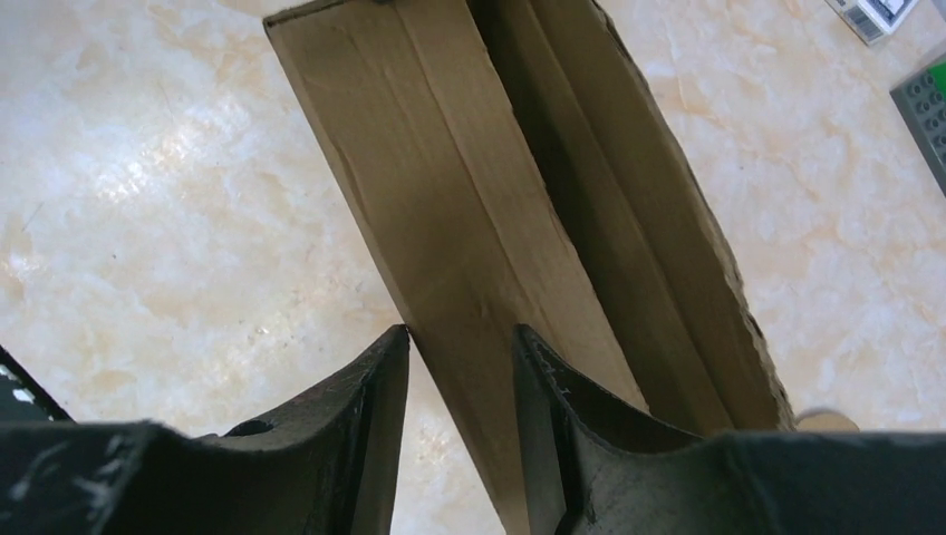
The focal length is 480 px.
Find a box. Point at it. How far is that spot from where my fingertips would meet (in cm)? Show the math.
Where the fingertips would meet: at (460, 337), depth ~ 14.9 cm
Box: at (537, 223), depth ~ 15.7 cm
Ahead = object depth - fingertip depth = 15.7 - 14.9 = 0.8 cm
Right of the fingertips ~ 2.5 cm
Down from the fingertips ~ -3.6 cm
Total distance = sqrt(ahead**2 + right**2 + down**2) = sqrt(0.8**2 + 2.5**2 + (-3.6)**2) = 4.5 cm
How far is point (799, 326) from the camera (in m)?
0.378
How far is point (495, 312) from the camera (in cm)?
15.1
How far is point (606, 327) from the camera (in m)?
0.159
